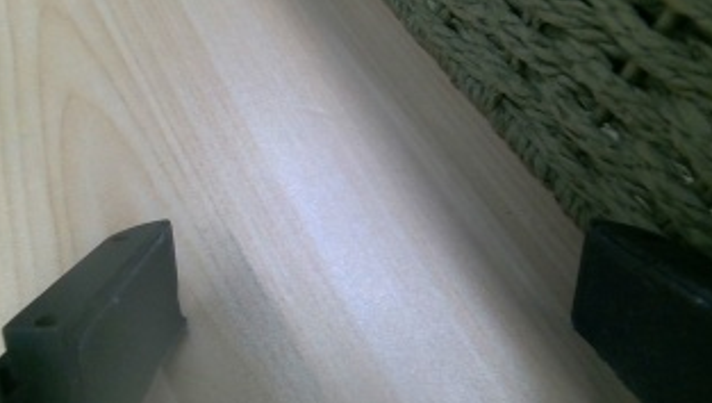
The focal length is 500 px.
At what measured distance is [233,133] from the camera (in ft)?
0.41

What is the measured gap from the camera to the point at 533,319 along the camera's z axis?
101 mm

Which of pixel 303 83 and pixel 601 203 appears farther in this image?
pixel 303 83

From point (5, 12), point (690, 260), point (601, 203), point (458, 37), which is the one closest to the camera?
point (690, 260)

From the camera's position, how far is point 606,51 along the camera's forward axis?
0.09 m

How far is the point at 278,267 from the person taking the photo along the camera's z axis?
10.6 centimetres

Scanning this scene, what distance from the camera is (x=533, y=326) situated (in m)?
0.10

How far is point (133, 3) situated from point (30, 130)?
0.05 metres

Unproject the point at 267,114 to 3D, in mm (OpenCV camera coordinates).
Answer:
(-23, -22, 127)

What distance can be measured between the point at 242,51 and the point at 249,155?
0.119 ft

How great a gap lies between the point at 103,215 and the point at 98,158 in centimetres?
1.7

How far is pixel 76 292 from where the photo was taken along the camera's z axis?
0.07 metres

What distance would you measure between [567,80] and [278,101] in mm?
68

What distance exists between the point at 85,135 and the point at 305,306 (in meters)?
0.07

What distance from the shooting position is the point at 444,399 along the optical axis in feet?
0.30

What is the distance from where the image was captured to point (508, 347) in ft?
0.32

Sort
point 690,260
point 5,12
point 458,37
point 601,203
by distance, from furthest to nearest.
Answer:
point 5,12, point 458,37, point 601,203, point 690,260

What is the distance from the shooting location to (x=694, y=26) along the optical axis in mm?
75

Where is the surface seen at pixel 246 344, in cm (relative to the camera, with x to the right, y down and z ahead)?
(-2.2, 2.9, 9.7)

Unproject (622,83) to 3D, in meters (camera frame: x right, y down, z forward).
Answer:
(0.046, -0.020, 0.088)

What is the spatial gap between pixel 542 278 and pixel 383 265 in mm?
34

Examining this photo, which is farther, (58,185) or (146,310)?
(58,185)

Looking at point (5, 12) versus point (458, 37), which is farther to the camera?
point (5, 12)
